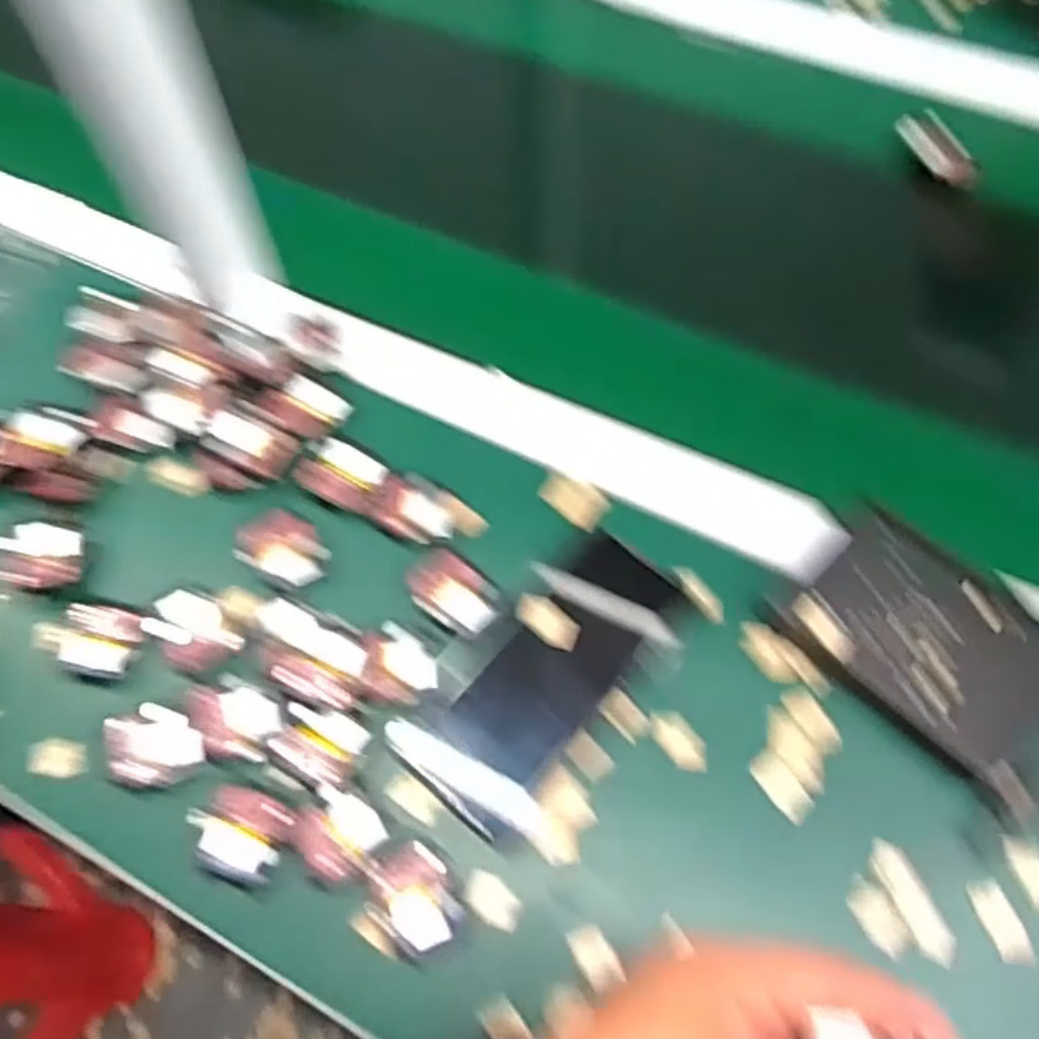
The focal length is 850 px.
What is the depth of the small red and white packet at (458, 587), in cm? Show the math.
Endpoints: (417, 562), (489, 623)
Real size ≈ 5.1 cm
Size in pixels = √((489 - 417)² + (623 - 562)²) = 94 px
Depth = focal length × real size / size in pixels = 850 × 5.1 / 94 = 46.1 cm
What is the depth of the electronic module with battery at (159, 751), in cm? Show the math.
Endpoints: (102, 746), (204, 746)
Real size ≈ 5.1 cm
Size in pixels = 204 - 102 = 102 px
Depth = focal length × real size / size in pixels = 850 × 5.1 / 102 = 42.5 cm
